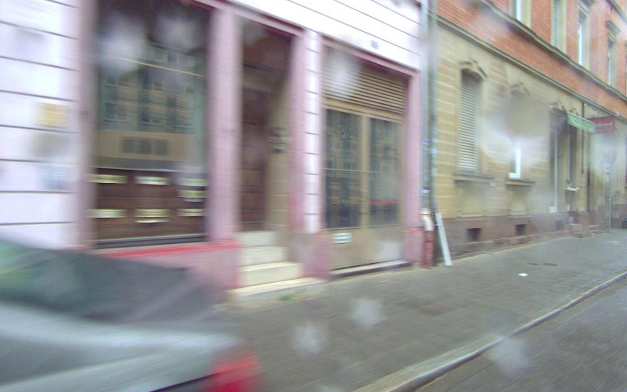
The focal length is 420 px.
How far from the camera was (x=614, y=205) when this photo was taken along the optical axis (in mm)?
18168

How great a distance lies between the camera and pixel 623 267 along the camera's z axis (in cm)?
850

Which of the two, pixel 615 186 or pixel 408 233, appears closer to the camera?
pixel 408 233

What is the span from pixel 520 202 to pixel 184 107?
9.41 m

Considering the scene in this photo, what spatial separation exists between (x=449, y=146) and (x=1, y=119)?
7.40 m

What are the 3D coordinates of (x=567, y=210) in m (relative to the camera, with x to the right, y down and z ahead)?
(7.96, 0.43, 13.53)

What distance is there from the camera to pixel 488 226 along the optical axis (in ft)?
31.4

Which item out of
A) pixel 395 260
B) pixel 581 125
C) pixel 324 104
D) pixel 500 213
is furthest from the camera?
pixel 581 125

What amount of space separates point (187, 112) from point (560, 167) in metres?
12.9

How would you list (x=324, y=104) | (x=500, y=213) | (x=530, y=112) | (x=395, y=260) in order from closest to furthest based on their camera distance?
(x=324, y=104), (x=395, y=260), (x=500, y=213), (x=530, y=112)

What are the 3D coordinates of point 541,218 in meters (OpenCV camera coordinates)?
(6.24, 0.59, 11.75)

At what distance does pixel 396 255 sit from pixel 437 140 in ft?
7.62

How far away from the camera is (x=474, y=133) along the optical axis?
31.5 feet

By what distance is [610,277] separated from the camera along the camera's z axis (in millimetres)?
7519

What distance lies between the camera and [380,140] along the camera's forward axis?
823 cm

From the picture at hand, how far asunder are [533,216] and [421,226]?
5.32m

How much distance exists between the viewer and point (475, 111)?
961cm

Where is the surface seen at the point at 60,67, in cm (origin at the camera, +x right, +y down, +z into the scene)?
(-233, -114, 372)

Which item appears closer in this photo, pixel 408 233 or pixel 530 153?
pixel 408 233

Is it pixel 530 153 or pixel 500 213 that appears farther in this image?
pixel 530 153

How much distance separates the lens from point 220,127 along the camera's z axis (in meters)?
4.92

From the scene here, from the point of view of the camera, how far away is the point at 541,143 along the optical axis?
1188 centimetres

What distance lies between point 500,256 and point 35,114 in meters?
8.61
